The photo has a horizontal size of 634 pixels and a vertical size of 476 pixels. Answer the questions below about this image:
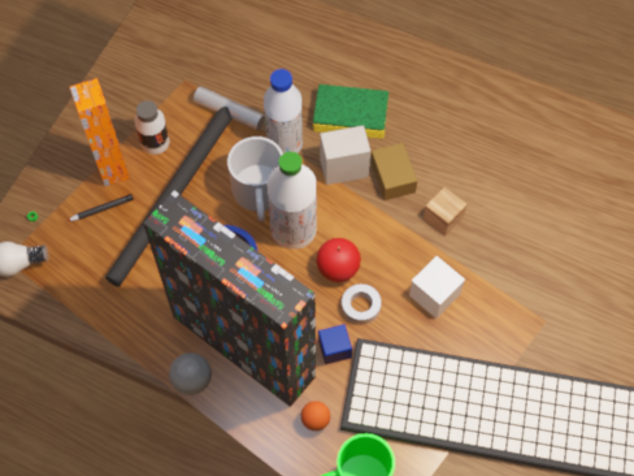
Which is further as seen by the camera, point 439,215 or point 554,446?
point 439,215

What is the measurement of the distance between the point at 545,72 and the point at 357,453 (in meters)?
1.380

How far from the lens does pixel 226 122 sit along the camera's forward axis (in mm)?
1589

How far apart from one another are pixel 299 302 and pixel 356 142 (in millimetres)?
405

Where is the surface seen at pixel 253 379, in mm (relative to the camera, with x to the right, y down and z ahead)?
(-86, 191, 1419)

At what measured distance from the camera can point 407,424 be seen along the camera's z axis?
1374 mm

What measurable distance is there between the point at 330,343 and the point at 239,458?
0.729 meters

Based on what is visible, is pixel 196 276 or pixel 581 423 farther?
pixel 581 423

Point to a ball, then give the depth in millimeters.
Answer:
(315, 415), 1357 millimeters

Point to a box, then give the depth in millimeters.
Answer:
(235, 298), 1191 millimeters

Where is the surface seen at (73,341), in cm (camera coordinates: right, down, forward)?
(-33.8, 14.3, 144.7)

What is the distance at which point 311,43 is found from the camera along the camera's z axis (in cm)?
167.8

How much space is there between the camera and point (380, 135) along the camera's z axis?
1588 millimetres

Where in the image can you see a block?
[437, 288]

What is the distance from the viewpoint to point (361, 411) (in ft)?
4.546

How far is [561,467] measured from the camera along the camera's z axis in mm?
1351

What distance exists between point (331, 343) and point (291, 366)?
13.8 centimetres

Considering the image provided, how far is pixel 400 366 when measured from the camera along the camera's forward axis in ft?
4.642

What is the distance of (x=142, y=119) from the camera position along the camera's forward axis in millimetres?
1514

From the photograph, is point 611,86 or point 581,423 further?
point 611,86
